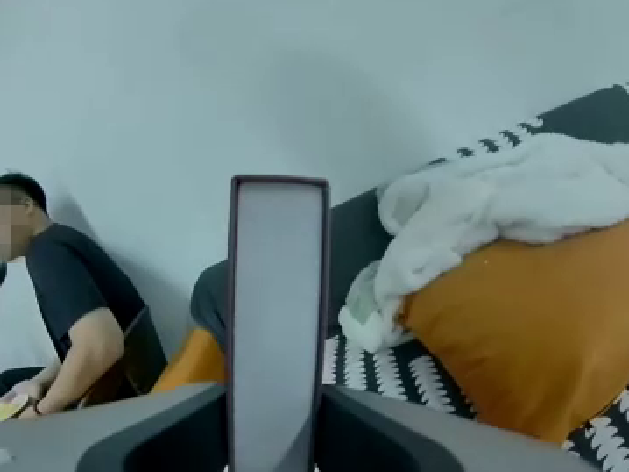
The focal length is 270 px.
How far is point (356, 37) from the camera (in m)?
0.493
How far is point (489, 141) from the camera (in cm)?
50.1
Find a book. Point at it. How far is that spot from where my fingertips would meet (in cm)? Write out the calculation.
Where the fingertips would meet: at (264, 381), depth ~ 10.7 cm
Book: at (277, 337), depth ~ 9.2 cm
Ahead = object depth - fingertip depth = 9.2 - 10.7 = -1.5 cm
Right of the fingertips ~ 0.6 cm
Down from the fingertips ~ -2.4 cm
Straight-line distance = sqrt(ahead**2 + right**2 + down**2) = sqrt((-1.5)**2 + 0.6**2 + (-2.4)**2) = 2.9 cm
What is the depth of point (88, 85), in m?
0.593
